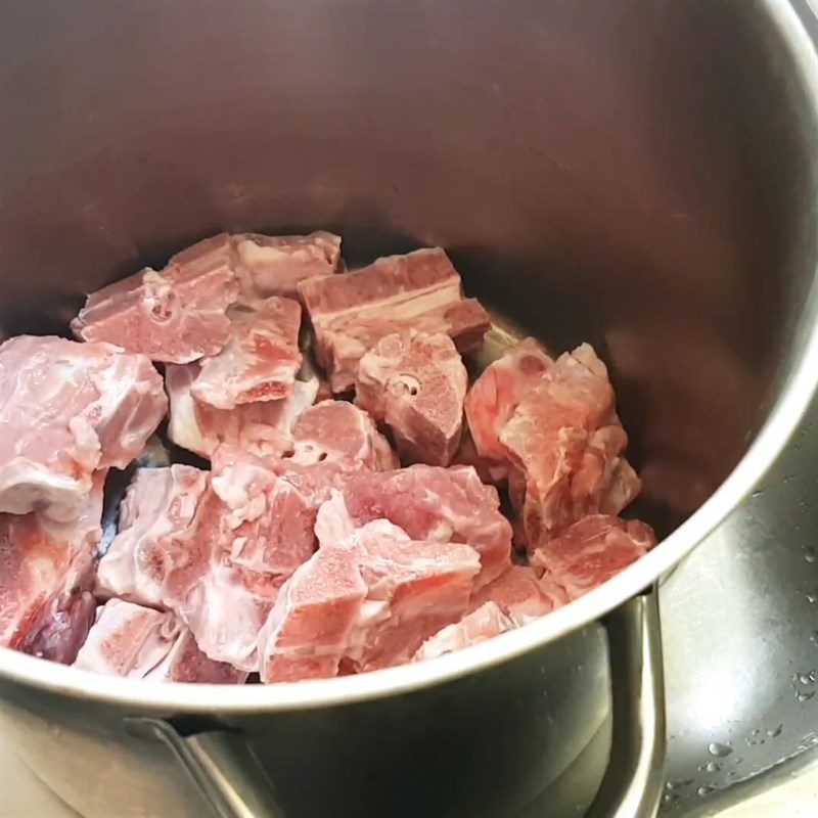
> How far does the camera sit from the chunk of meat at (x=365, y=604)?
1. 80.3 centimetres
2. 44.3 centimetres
2. 44.3 centimetres
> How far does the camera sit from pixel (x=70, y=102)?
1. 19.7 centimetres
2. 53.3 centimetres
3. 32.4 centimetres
2. 53.3 centimetres
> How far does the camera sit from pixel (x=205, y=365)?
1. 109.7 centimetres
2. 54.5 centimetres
2. 54.5 centimetres
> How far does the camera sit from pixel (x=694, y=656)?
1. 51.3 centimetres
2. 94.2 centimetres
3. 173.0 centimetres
1. 51.3 centimetres
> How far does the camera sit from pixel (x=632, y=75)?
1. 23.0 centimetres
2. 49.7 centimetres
2. 49.7 centimetres
